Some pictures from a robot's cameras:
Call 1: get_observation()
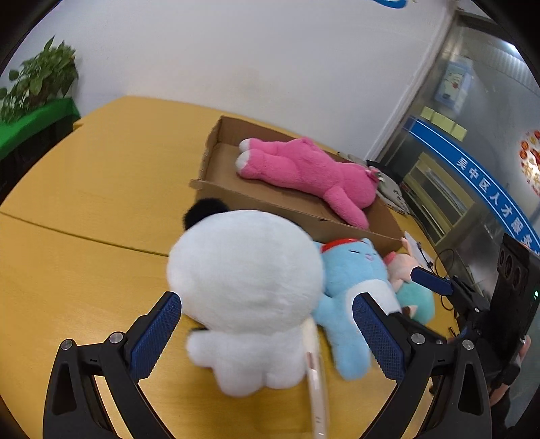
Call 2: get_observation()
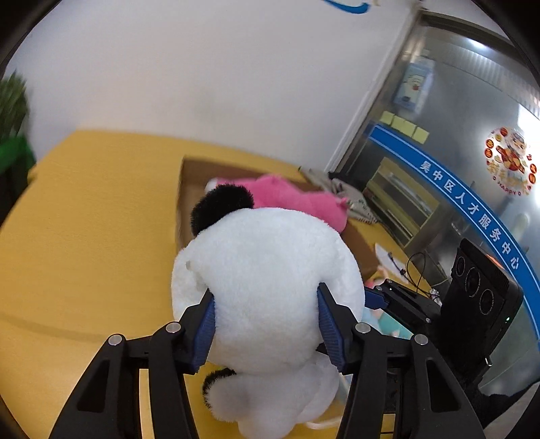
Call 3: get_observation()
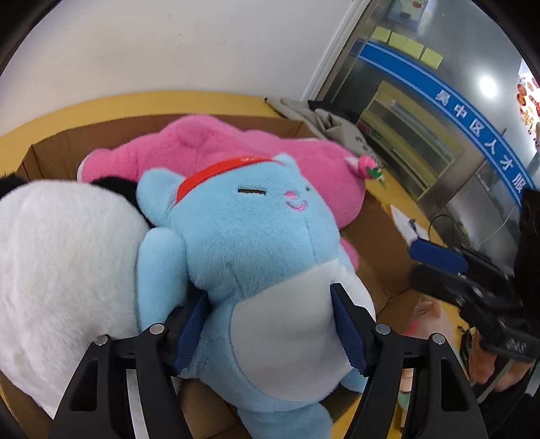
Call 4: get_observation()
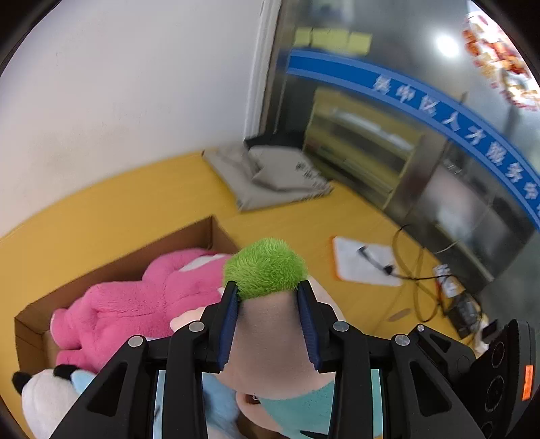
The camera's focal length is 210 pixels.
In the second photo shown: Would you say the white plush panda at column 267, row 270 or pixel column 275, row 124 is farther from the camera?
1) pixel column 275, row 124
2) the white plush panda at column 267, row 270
1)
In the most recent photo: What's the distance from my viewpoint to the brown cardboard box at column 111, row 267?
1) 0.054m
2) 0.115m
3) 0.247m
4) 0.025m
3)
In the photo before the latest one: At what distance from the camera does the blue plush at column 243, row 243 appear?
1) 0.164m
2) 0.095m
2)
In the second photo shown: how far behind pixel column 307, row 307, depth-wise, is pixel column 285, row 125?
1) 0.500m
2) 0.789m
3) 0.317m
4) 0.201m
2)
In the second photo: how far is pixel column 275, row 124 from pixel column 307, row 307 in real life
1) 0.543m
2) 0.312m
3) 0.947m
3)
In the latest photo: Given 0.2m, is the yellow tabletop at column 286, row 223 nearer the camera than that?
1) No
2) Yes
1)
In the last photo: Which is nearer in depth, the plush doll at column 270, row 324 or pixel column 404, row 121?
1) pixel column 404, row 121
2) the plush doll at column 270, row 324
2)
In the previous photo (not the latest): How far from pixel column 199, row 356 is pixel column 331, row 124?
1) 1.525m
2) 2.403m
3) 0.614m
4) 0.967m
3)
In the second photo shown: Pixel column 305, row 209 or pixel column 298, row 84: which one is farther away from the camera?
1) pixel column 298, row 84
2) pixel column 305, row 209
1)
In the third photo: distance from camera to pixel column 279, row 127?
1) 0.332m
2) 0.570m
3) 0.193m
1)
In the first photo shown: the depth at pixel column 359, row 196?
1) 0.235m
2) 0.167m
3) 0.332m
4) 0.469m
4)
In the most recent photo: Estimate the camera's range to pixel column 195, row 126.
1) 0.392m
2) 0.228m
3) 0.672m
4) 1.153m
3)
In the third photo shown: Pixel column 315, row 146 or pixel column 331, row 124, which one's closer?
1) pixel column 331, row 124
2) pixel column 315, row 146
2)
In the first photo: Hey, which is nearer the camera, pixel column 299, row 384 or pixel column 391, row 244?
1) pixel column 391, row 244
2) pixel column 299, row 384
2)
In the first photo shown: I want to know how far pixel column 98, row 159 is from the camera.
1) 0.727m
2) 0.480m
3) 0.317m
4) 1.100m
3)
